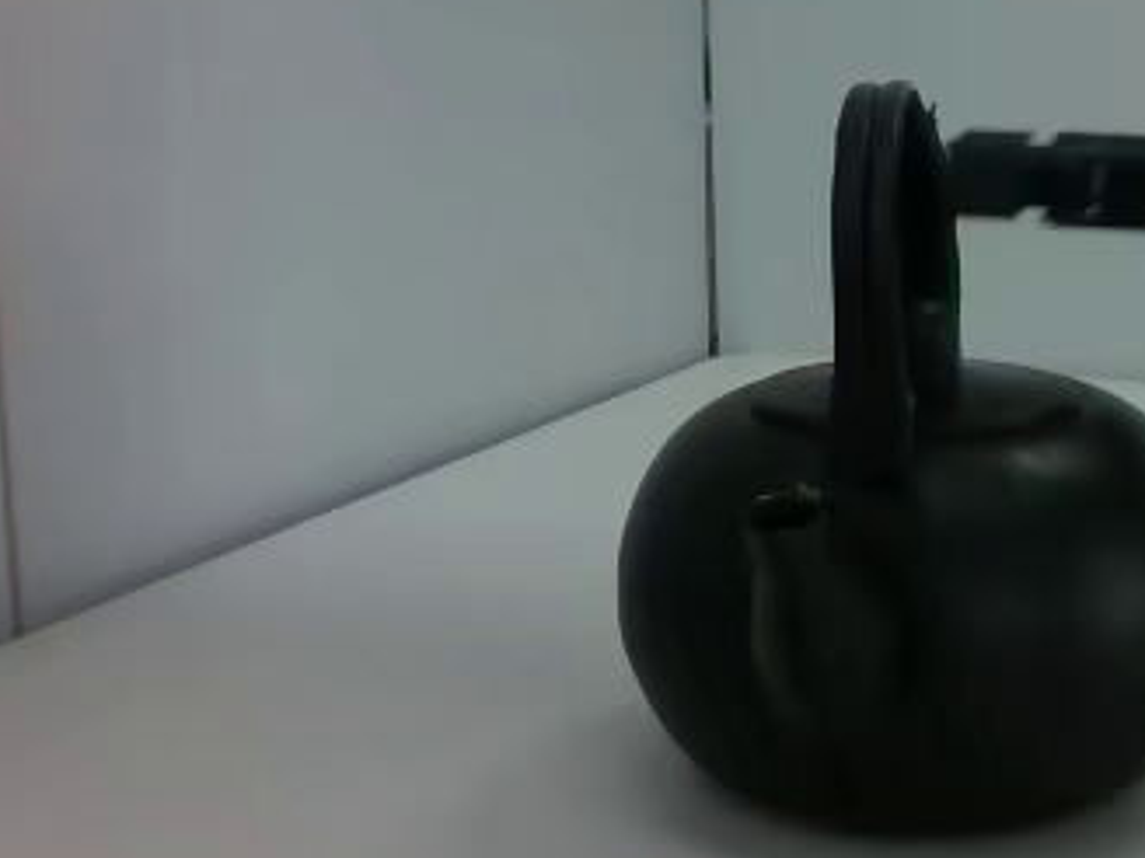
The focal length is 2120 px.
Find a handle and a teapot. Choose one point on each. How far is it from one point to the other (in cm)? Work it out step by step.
Handle: at (888, 235), depth ~ 41.3 cm
Teapot: at (930, 619), depth ~ 40.9 cm
Offset across the image ~ 7.5 cm
Depth offset = 41.3 - 40.9 = 0.4 cm
Total distance = sqrt(offset across the image**2 + depth offset**2) = sqrt(7.5**2 + 0.4**2) = 7.5 cm
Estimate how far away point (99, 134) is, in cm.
63.3
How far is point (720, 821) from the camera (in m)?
0.467
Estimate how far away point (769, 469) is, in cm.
44.4
